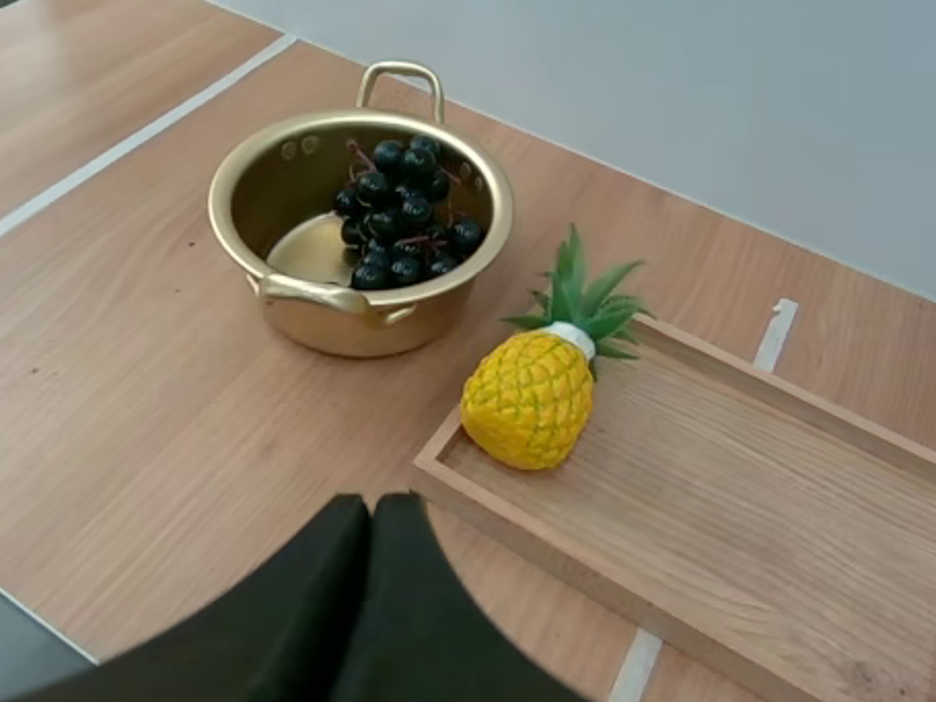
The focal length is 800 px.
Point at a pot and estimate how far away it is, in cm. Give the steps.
Pixel: (276, 186)
Opposite edges: (306, 115), (439, 335)
Size in pixels = sqrt((439 - 306)^2 + (335 - 115)^2) = 257 px
Physical size ≈ 15.8 cm
Distance from the camera = focal length * physical size / size in pixels = 800 * 15.8 / 257 = 49.2 cm
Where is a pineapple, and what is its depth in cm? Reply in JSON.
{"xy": [527, 402], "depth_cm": 36.4}
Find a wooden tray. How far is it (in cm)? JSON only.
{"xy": [805, 550], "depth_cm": 38.7}
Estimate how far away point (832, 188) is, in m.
0.517
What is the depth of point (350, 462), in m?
0.408
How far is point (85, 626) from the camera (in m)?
0.341
